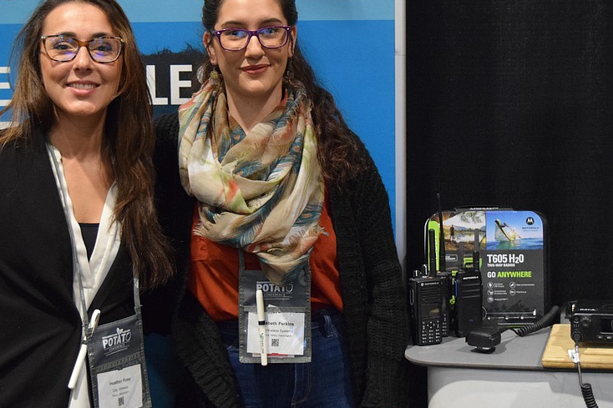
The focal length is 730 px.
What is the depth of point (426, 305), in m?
1.84
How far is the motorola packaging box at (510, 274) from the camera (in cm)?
198.1
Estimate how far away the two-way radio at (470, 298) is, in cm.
190.2
